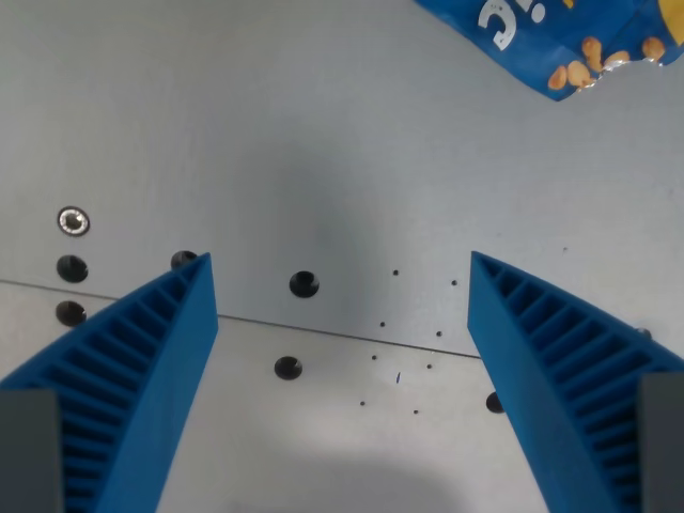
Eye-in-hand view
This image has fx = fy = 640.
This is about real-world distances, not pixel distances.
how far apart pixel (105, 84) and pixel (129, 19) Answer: 1.4 in
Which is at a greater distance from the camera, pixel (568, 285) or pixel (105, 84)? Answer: pixel (568, 285)
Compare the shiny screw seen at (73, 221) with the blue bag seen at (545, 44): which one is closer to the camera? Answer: the blue bag
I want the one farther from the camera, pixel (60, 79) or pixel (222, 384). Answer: pixel (222, 384)
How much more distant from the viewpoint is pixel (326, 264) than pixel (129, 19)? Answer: 2.3 in
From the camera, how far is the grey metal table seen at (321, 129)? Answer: 13.7 in
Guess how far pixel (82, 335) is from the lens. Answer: 4.3 in
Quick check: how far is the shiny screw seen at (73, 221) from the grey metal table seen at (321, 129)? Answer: 6.0 in
